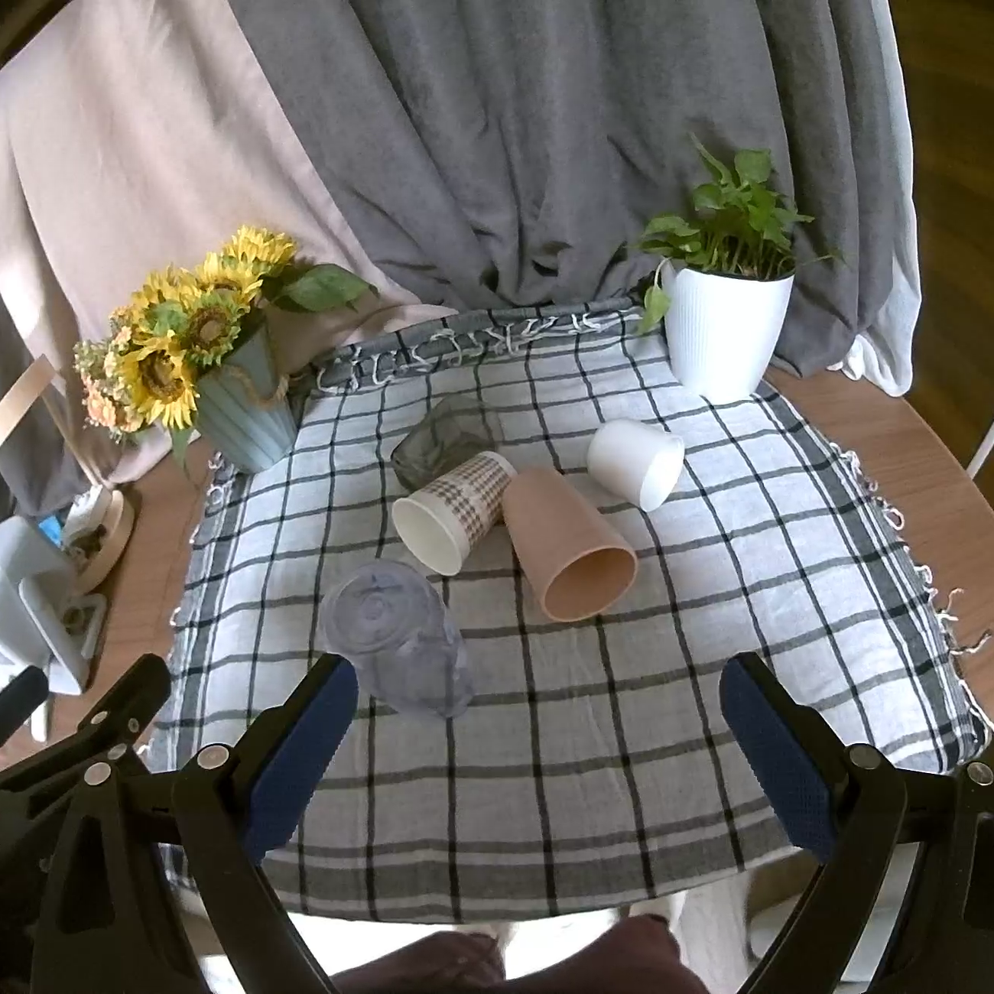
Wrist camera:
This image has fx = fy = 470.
Which side edge of the image is the white cup @ [635, 460] not nearer to than the patterned paper cup @ [443, 519], right or left? left
Sweeping the gripper from the image's right edge toward its left edge, which object does it meet first, the patterned paper cup @ [443, 519] or the tan cup @ [600, 574]? the tan cup
